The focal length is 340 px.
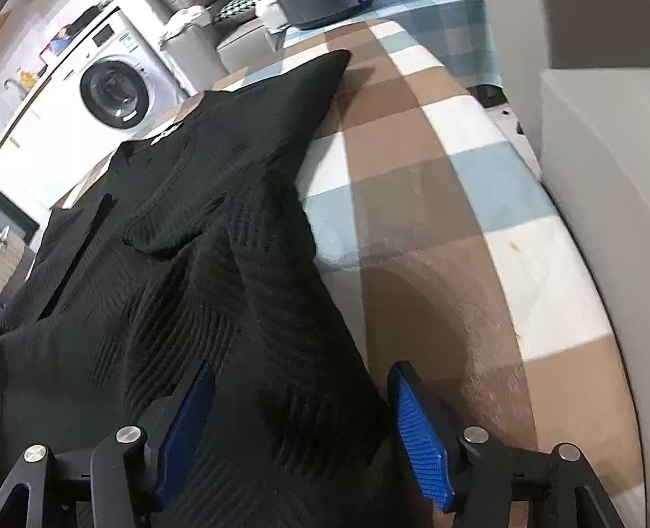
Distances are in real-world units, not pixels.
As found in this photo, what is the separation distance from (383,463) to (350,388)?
0.107ft

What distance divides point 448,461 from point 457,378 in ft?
0.21

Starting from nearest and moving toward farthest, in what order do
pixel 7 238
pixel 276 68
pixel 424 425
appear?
1. pixel 424 425
2. pixel 276 68
3. pixel 7 238

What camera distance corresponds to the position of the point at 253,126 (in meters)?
0.28

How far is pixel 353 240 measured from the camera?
0.613 feet

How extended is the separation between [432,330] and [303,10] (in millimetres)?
1019

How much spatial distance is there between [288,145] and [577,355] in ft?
0.71

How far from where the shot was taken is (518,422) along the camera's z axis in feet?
0.35

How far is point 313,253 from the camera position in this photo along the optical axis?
19.1cm

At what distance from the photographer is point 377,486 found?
0.339ft

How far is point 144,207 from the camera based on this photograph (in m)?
0.29

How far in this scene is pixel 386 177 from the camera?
206mm

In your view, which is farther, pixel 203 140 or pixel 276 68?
pixel 276 68

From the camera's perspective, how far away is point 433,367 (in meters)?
0.13

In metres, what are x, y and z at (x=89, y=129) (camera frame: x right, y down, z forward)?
(-1.735, -1.045, 1.974)

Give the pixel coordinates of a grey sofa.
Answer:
(628, 134)

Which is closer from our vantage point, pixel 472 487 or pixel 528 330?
pixel 472 487

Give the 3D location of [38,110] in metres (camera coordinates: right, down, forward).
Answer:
(-2.187, -1.257, 1.752)
